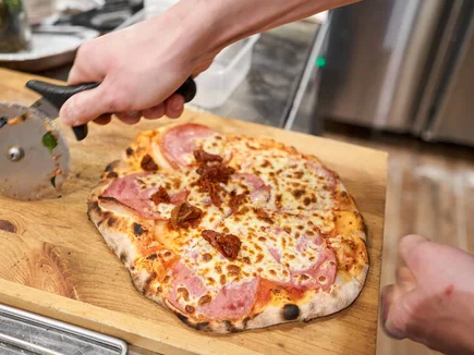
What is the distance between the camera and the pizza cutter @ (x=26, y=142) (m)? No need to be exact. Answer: Around 0.69 metres.
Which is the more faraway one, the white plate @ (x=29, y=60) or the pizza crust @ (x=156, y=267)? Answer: the white plate
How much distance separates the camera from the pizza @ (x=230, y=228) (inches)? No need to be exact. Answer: It's 26 inches away.
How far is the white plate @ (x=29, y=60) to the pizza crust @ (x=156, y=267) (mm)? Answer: approx 400 millimetres
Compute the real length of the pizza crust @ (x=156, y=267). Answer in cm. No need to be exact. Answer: 28 centimetres.
